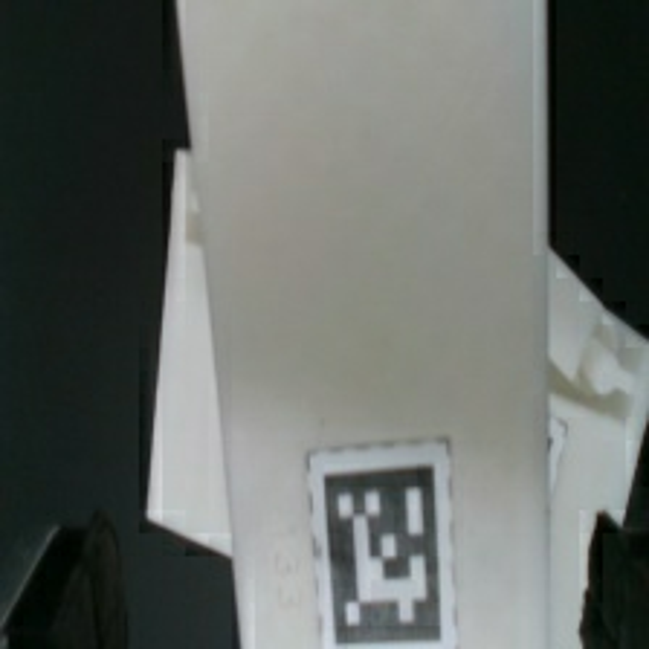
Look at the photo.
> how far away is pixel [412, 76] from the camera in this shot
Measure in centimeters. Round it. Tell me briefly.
In this image, the depth of pixel [412, 76] is roughly 8 cm.
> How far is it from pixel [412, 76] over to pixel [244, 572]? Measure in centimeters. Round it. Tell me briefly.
Between pixel [412, 76] and pixel [244, 572], the distance is 6 cm.
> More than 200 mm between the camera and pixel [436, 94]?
nope
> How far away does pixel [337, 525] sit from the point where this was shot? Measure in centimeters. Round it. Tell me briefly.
Relative to the camera, pixel [337, 525] sits at a depth of 9 cm.
